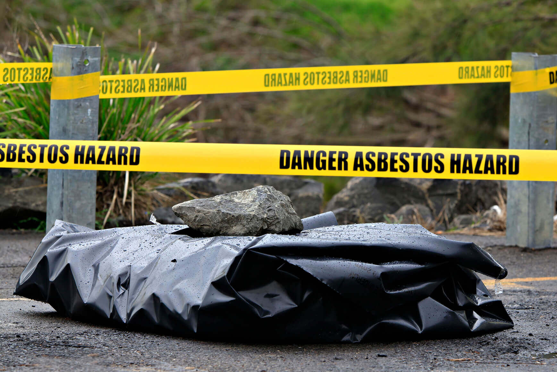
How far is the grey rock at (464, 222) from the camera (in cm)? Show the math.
Edge pixels: (451, 222), (478, 220)
Physical span ≈ 30.3 cm
Span in the image = √((478 - 451)² + (222 - 220)²) = 27 px
Focal length ≈ 1460 px
Depth = focal length · physical span / span in the image = 1460 · 30.3 / 27 = 1638.4 cm
